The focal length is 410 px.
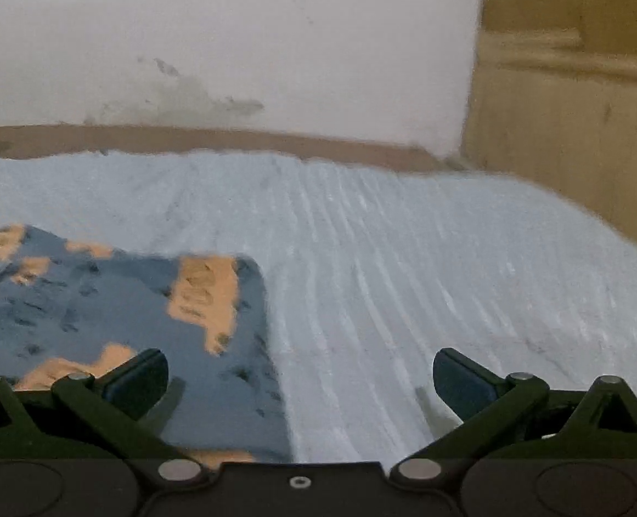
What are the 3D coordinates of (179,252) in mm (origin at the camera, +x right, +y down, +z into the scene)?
(-111, -5, 315)

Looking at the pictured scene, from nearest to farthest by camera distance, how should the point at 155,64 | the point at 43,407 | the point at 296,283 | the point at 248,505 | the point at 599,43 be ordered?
the point at 248,505
the point at 43,407
the point at 296,283
the point at 599,43
the point at 155,64

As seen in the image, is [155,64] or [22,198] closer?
[22,198]

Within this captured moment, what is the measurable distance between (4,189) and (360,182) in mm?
488

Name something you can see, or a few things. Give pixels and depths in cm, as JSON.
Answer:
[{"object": "pants", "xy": [87, 308], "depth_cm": 20.5}]

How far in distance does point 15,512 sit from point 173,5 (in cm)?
155.0

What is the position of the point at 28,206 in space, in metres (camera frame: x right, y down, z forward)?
(-0.328, -0.058, 0.377)

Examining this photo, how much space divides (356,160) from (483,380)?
100.9cm

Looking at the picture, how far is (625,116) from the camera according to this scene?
2.054ft

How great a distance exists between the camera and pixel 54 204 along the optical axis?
38.8 centimetres

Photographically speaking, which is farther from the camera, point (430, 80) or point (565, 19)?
point (430, 80)

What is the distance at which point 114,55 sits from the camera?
1232 mm

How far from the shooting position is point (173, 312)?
0.217 metres

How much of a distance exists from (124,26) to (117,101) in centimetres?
29.0

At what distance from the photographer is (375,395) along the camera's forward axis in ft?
0.613

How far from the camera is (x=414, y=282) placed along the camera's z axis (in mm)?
307

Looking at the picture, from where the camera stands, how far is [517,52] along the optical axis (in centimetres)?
103.9

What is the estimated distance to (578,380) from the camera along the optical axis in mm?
199
